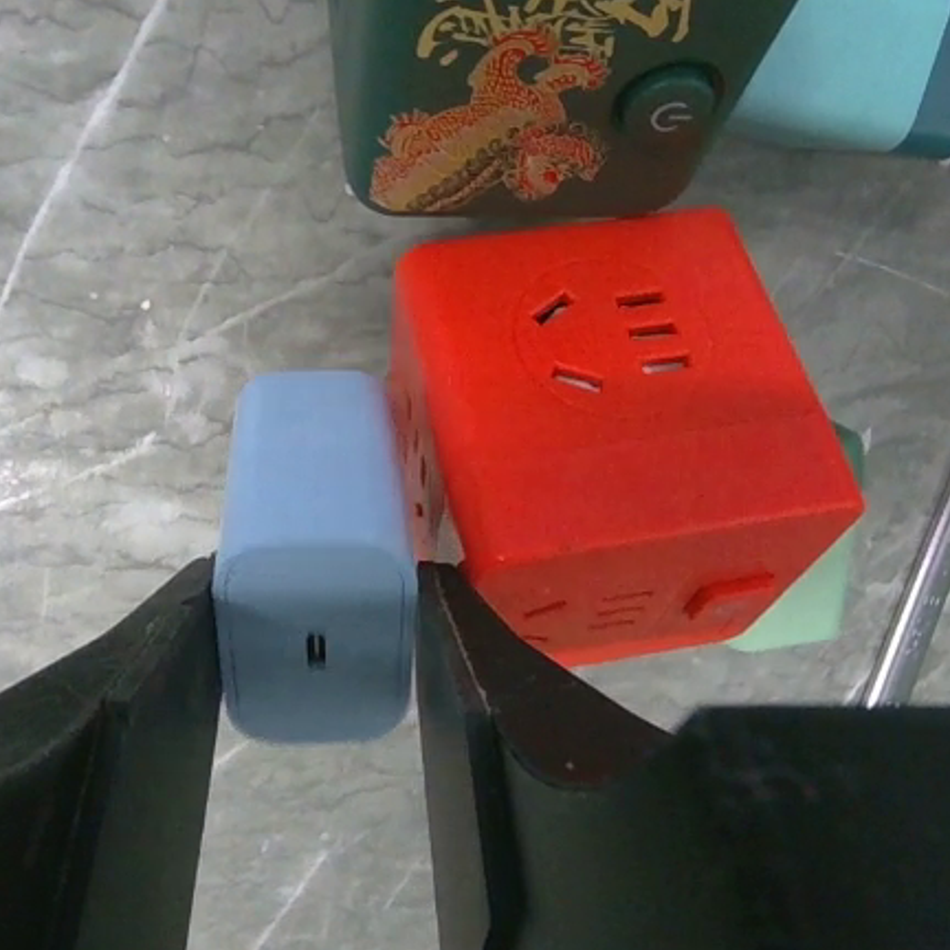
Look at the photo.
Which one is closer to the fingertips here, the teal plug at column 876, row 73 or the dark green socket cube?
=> dark green socket cube
